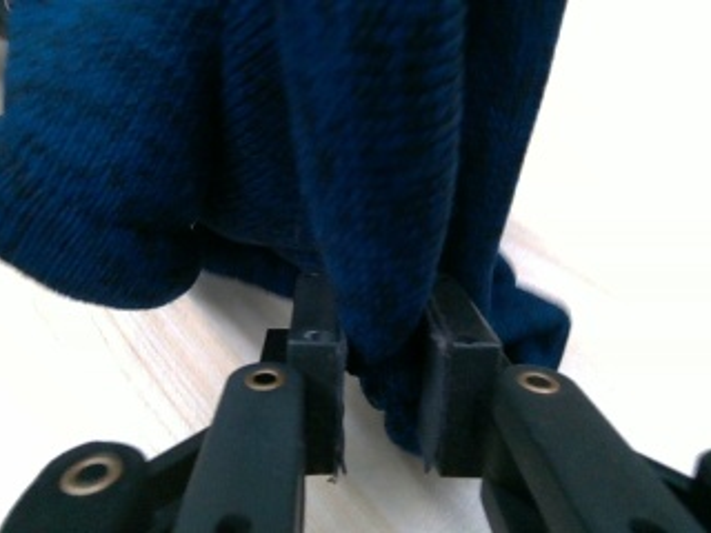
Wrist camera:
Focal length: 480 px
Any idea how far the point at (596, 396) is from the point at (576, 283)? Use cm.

4 cm.

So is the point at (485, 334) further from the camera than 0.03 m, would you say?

Yep.

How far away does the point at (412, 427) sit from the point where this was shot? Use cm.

9 cm.

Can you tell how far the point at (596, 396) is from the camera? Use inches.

6 in.

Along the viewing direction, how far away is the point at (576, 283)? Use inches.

6 in.

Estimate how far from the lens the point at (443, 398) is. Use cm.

7 cm.

